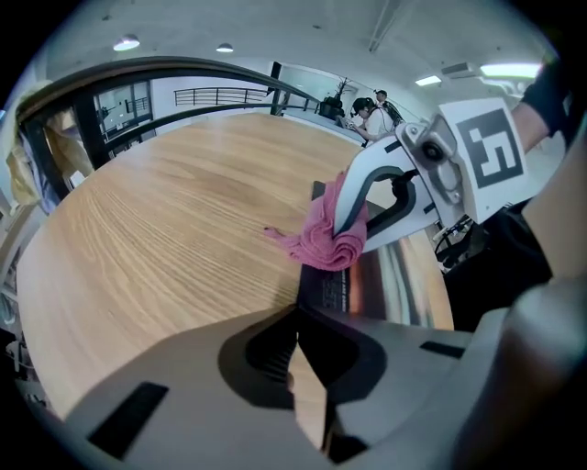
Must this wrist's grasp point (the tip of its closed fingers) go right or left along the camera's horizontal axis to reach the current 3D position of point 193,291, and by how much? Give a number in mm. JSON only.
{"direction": "left", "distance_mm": 94}

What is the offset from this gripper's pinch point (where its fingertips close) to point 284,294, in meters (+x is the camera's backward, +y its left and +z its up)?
(-0.010, 0.015, -0.001)

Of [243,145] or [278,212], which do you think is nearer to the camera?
[278,212]

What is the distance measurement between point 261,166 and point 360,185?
0.192 metres

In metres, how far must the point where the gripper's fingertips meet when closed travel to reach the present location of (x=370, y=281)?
0.094

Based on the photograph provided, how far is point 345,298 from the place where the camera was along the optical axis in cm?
13.0

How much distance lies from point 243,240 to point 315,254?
0.077 m

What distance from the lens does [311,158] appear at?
1.065 ft

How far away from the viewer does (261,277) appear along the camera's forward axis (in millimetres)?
124

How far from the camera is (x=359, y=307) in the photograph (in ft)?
0.417

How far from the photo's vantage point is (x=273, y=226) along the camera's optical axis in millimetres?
164

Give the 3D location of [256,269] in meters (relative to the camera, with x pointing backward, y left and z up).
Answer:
(-0.128, 0.035, -0.033)

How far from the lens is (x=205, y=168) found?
20.1 cm

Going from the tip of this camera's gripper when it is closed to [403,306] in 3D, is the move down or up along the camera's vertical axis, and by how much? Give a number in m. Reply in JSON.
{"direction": "down", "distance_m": 0.037}

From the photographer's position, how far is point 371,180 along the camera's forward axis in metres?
0.113

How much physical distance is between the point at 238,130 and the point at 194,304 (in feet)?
1.550

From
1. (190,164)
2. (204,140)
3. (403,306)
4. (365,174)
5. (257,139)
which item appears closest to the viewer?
(365,174)

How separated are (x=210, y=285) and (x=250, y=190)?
139 mm

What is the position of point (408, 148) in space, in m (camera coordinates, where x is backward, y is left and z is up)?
(-0.091, -0.105, 0.079)

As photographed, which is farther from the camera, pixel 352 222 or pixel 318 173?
pixel 318 173

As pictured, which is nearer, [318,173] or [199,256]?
[199,256]

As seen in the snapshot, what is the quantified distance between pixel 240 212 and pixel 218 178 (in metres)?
0.085

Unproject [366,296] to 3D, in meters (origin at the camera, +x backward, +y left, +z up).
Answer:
(-0.136, -0.082, -0.069)

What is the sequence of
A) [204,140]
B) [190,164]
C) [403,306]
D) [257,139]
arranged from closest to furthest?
1. [403,306]
2. [190,164]
3. [204,140]
4. [257,139]

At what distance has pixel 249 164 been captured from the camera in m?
0.236

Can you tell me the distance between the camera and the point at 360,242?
0.116m

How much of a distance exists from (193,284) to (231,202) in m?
0.110
